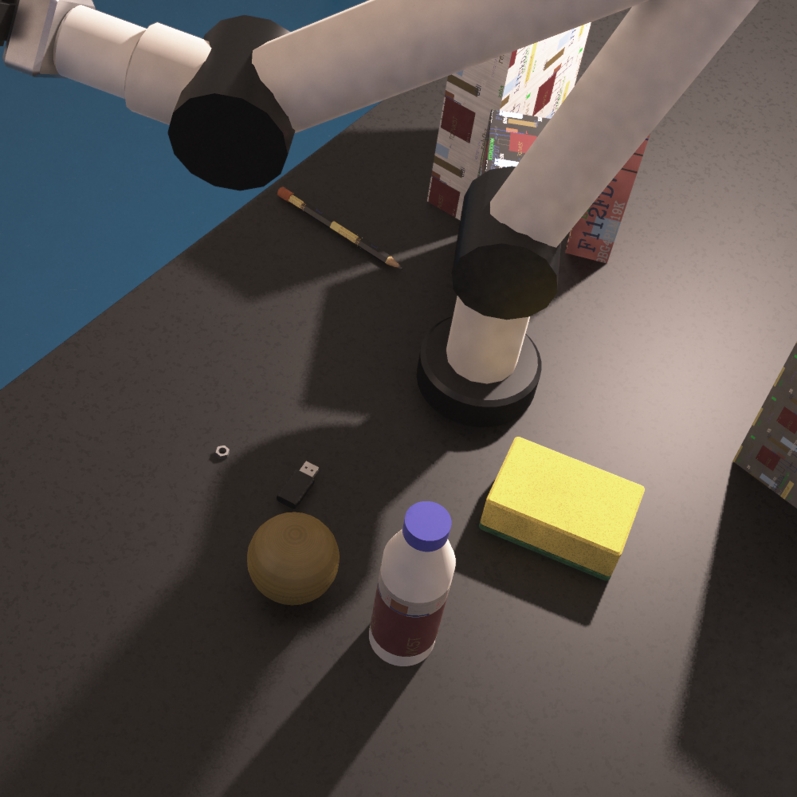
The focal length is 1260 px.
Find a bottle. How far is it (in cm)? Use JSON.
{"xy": [413, 586], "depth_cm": 81.9}
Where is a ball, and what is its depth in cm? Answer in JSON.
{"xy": [292, 559], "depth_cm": 87.8}
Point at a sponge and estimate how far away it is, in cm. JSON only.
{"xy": [562, 508], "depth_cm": 95.6}
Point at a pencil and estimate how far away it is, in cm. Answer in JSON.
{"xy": [337, 227], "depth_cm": 116.5}
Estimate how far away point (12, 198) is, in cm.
210.1
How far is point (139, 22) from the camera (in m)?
2.434
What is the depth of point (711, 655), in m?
0.936
